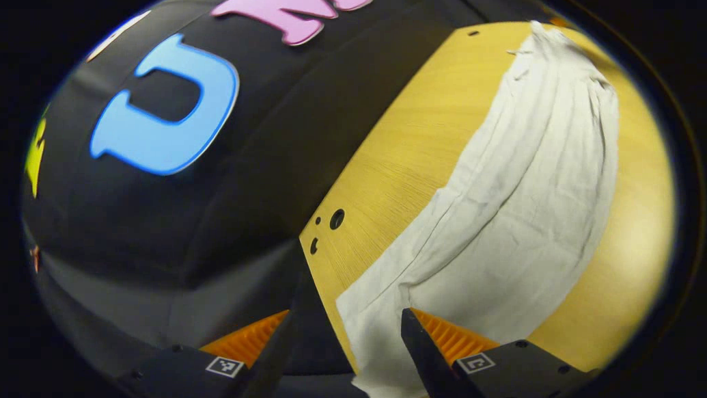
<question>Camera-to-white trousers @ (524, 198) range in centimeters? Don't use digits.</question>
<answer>nineteen centimetres</answer>
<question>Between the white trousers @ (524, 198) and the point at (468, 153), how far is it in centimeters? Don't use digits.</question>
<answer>thirteen centimetres</answer>
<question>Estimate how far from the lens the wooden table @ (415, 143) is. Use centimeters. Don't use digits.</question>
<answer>forty-two centimetres</answer>
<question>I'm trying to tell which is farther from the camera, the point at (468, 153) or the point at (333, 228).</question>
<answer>the point at (333, 228)</answer>
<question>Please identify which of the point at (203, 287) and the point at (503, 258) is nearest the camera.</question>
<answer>the point at (503, 258)</answer>
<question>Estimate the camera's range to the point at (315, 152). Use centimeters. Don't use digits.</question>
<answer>fifty-two centimetres</answer>
